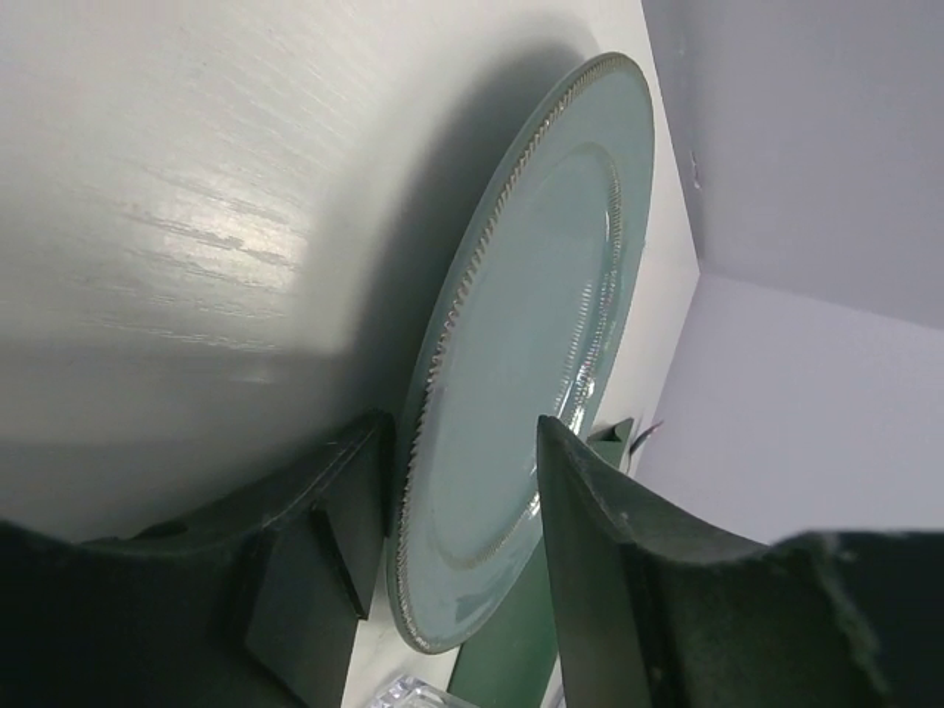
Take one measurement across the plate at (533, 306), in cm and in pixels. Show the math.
Physical span ≈ 19.2 cm
Opposite edges: (419, 650), (617, 53)
Span in pixels = sqrt((617 - 419)^2 + (650 - 53)^2) = 629 px
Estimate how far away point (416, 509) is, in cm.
15.9
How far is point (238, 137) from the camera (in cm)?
9.3
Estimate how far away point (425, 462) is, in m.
0.157
